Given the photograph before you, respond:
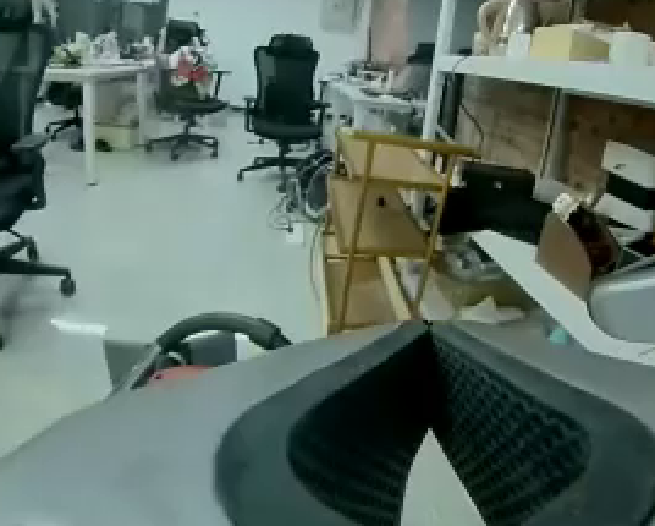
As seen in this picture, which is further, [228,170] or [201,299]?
[228,170]

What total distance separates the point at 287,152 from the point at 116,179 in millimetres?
1268

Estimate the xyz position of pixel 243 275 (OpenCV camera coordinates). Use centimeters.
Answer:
(-37.4, 6.0, 173.8)

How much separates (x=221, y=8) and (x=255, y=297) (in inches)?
179.40

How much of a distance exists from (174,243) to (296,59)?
1.82 m

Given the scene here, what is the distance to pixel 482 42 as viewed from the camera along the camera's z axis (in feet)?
2.98

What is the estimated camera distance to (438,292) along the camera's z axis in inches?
53.16

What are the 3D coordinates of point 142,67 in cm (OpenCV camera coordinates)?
(-165.3, -152.8, 283.8)

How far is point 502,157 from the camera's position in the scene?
5.791 ft

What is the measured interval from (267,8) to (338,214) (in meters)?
4.53

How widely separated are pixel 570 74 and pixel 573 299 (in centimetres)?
42.1

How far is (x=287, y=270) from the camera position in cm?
178.8

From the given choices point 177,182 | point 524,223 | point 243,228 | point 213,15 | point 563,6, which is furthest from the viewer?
point 213,15

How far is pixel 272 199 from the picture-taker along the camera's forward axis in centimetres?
251.8

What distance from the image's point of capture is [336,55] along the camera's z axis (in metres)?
4.70

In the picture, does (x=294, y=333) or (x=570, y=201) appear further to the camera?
(x=294, y=333)

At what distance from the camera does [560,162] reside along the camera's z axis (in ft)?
4.29

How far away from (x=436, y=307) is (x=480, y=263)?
22.9 cm

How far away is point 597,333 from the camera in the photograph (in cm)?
54.4

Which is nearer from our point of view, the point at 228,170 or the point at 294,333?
the point at 294,333

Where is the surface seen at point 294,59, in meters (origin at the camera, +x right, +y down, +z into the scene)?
(-0.334, -1.614, 2.766)

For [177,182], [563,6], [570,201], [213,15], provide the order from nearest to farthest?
[570,201]
[563,6]
[177,182]
[213,15]

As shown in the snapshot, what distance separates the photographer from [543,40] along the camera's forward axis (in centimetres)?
62.2
